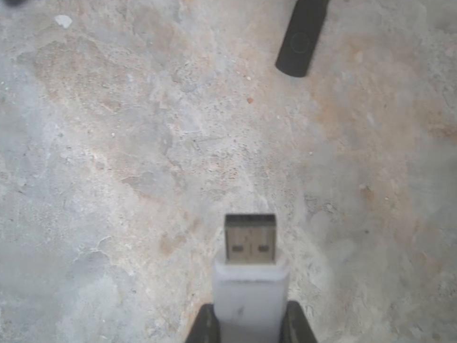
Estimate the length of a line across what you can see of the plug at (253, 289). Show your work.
Real span ≈ 2.0 cm
Edge pixels: (213, 288), (287, 291)
Span in pixels = √((287 - 213)² + (291 - 288)²) = 74 px
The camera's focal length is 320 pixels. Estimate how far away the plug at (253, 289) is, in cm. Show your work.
Distance from the camera = focal length · real span / span in pixels = 320 · 2.0 / 74 = 8.6 cm
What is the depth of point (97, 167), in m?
0.190
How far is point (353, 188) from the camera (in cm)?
19.4
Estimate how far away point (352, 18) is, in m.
0.194
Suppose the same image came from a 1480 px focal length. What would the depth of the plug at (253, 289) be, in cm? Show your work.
Distance from the camera = focal length · real span / span in pixels = 1480 · 2.0 / 74 = 40.0 cm
